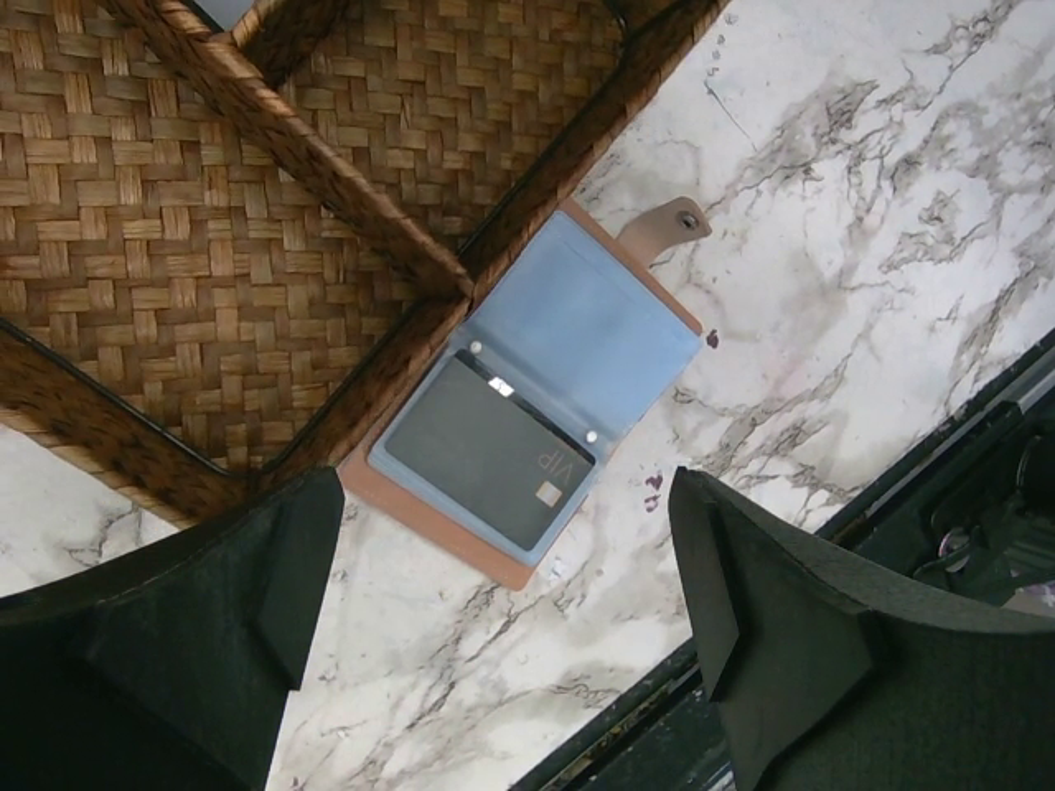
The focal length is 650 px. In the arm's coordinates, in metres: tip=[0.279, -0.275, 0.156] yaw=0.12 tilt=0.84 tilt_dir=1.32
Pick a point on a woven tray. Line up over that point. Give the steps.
Woven tray: at (243, 259)
Spot straight below the gripper: (398, 417)
Offset right in the picture ≈ -0.058 m
Offset up in the picture ≈ 0.063 m
Picture right, in the arm's axes = (cos(yaw), sin(yaw)) = (cos(0.12), sin(0.12)) = (0.993, 0.120)
Picture up, in the arm's axes = (-sin(yaw), cos(yaw)) = (-0.120, 0.993)
Move = offset right * picture right + offset up * picture up = -0.058 * (0.993, 0.120) + 0.063 * (-0.120, 0.993) = (-0.065, 0.056) m
New position = tip + move = (0.279, -0.275) + (-0.065, 0.056) = (0.214, -0.219) m
Distance to move = sqrt((-0.065)^2 + 0.056^2) = 0.086 m
Lined up before moving (within 0.02 m)? 0.086 >= 0.02, so no
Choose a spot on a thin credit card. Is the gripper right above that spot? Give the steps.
Thin credit card: at (470, 435)
Spot straight below the gripper: (398, 417)
Offset right in the picture ≈ 0.030 m
Offset up in the picture ≈ -0.010 m
Picture right, in the arm's axes = (cos(yaw), sin(yaw)) = (cos(0.12), sin(0.12)) = (0.993, 0.120)
Picture up, in the arm's axes = (-sin(yaw), cos(yaw)) = (-0.120, 0.993)
Move = offset right * picture right + offset up * picture up = 0.030 * (0.993, 0.120) + (-0.010) * (-0.120, 0.993) = (0.031, -0.006) m
New position = tip + move = (0.279, -0.275) + (0.031, -0.006) = (0.310, -0.281) m
Distance to move = sqrt(0.031^2 + (-0.006)^2) = 0.032 m
Lined up (within 0.02 m)? 0.032 >= 0.02, so no
